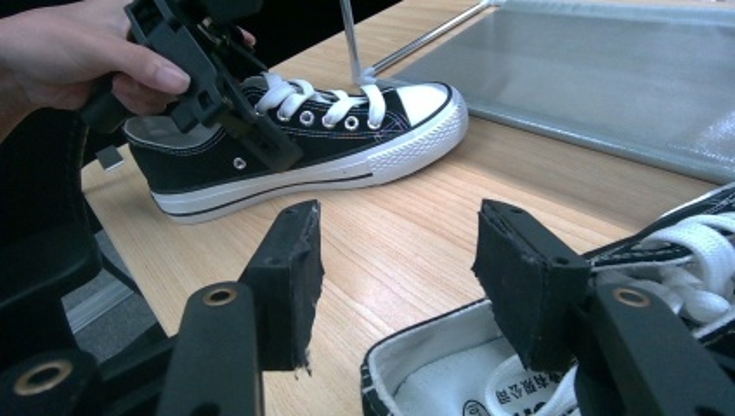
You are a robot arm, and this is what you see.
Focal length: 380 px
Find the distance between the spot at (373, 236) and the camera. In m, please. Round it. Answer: 0.25 meters
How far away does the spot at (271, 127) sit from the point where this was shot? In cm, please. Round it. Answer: 24 centimeters
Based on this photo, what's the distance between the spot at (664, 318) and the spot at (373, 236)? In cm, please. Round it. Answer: 19 centimeters
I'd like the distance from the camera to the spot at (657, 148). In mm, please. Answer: 253 millimeters
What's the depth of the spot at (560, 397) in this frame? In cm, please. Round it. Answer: 10 centimeters
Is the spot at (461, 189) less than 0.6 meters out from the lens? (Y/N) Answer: Y
